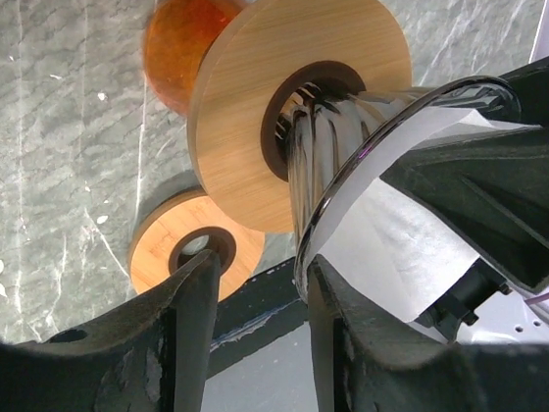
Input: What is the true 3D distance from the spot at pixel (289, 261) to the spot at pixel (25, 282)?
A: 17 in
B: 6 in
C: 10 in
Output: C
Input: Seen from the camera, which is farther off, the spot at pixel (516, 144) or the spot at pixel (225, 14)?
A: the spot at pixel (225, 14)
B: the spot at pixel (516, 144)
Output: A
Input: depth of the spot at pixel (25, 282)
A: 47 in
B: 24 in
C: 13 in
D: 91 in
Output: C
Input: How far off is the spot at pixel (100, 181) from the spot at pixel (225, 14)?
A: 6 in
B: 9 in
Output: A
